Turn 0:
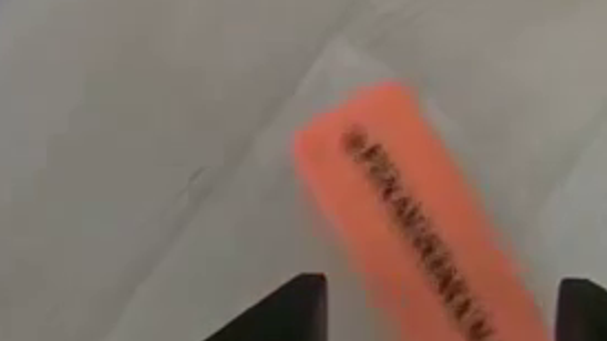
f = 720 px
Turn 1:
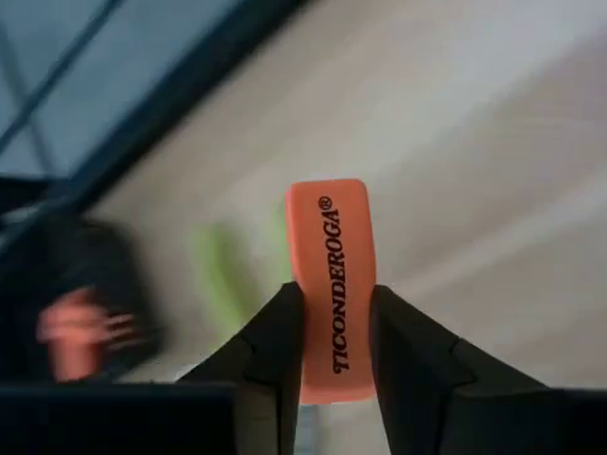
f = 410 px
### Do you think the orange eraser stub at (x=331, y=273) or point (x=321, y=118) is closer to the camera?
The orange eraser stub at (x=331, y=273).

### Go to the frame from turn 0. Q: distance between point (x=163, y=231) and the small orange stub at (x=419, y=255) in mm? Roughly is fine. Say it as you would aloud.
Forty-three millimetres.

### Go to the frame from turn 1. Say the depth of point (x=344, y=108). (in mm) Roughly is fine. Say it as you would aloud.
Two hundred five millimetres.

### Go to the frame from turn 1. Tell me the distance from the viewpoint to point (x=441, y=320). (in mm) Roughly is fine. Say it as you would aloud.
One hundred eighty-two millimetres.

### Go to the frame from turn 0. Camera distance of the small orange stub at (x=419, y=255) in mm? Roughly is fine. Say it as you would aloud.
One hundred thirteen millimetres.

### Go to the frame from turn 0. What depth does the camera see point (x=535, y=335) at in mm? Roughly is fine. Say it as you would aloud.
One hundred eleven millimetres.

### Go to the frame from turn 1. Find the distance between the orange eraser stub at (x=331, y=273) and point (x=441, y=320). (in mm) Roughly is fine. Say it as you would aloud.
One hundred millimetres.

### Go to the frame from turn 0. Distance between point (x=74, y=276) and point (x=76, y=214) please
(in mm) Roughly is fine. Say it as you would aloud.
Ten millimetres.

